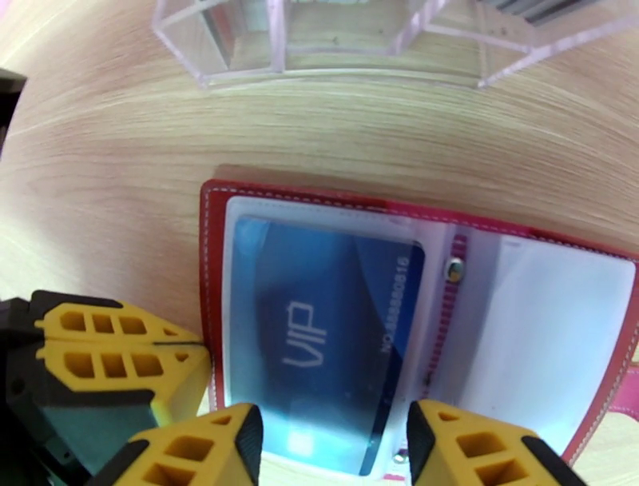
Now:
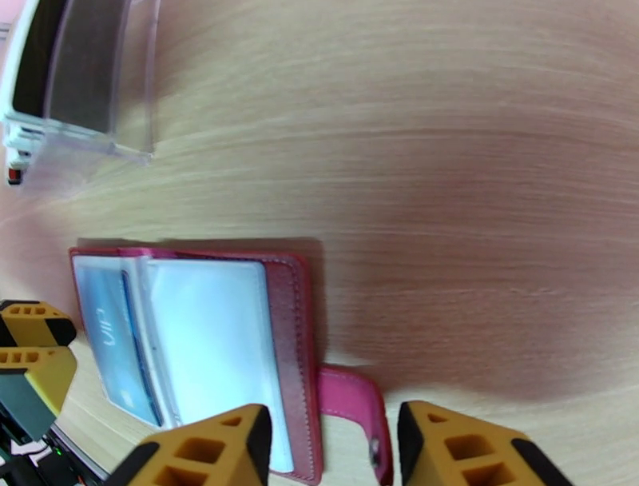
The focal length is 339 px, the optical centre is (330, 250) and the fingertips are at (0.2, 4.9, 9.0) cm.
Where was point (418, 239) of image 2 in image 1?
out of view
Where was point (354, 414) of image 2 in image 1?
[633, 409]
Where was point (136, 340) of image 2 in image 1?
[398, 359]
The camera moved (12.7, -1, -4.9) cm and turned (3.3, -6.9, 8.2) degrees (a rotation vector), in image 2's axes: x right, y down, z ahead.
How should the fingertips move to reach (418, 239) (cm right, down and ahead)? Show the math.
Same point in image 1: out of view, so can't triangulate
Depth ~ 9.8 cm
Right of the camera = (x - centre x) * depth / focal length = (418 - 330) * 9.8 / 339 = 2.5 cm
Down from the camera = (y - centre y) * depth / focal length = (239 - 250) * 9.8 / 339 = -0.3 cm
Offset = (right, down, depth) - fingertips = (2.5, -0.3, 9.8) - (0.2, 4.9, 9.0) = (2.3, -5.2, 0.8) cm
Between the fingers? no
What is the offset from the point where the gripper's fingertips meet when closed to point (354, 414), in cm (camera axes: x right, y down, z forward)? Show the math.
Same point in image 1: (633, 409)
Lens distortion: too large to triangulate
Depth ~ 11.3 cm
Right of the camera ~ 0.9 cm
Down from the camera ~ 6.0 cm
Offset = (right, down, depth) - fingertips = (0.9, 6.0, 11.3) - (0.2, 4.9, 9.0) = (0.7, 1.1, 2.3) cm
Between the fingers? no
